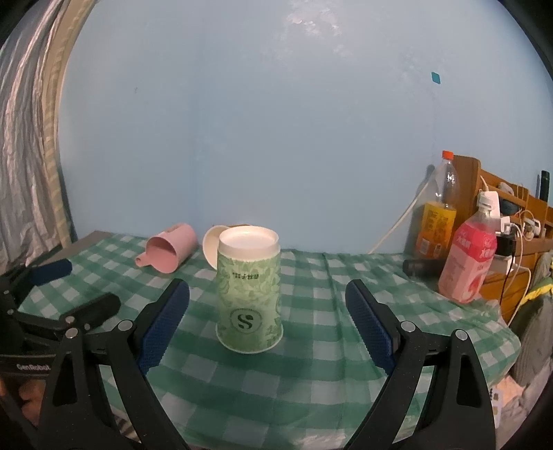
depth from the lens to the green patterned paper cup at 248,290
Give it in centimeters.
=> 19.2 cm.
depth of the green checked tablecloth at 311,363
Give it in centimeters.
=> 20.2 cm.
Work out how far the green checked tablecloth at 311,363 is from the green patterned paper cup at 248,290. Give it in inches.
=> 4.6 in.
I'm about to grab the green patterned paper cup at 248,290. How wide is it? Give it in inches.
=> 2.4 in.
